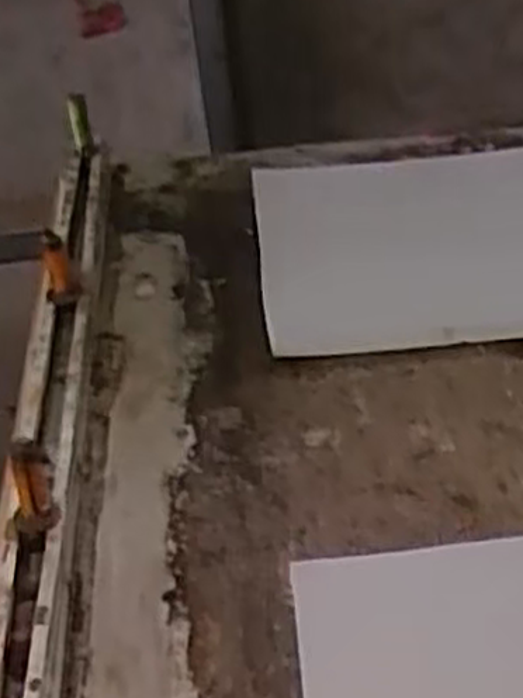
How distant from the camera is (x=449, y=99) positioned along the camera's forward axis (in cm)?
116.6

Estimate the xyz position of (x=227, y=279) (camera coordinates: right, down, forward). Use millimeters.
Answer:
(-23, -46, 719)

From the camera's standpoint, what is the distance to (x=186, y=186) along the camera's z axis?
81.0cm

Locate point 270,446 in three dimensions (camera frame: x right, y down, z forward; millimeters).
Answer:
(5, 54, 575)

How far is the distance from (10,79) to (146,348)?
605mm

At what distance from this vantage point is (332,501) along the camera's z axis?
1.756ft

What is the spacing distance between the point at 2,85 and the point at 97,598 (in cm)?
78.6

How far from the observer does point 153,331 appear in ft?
2.21

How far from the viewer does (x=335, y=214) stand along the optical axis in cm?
73.1

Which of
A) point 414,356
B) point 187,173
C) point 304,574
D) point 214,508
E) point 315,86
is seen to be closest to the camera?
point 304,574

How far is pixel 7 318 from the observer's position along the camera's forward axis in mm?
1234

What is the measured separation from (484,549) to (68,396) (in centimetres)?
24.0

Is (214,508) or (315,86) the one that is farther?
(315,86)

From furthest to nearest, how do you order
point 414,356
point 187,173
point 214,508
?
point 187,173 > point 414,356 > point 214,508

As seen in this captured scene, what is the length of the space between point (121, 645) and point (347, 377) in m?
0.21

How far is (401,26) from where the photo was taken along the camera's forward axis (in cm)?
107.3

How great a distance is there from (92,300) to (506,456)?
0.27 m

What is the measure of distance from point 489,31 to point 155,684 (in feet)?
2.65

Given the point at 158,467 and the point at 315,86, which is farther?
the point at 315,86

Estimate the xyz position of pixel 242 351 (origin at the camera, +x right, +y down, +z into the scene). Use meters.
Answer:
(-0.011, 0.002, 0.648)

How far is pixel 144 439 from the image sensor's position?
1.951 feet

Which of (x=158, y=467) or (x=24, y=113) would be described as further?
(x=24, y=113)

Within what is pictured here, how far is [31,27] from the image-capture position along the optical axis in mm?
1129
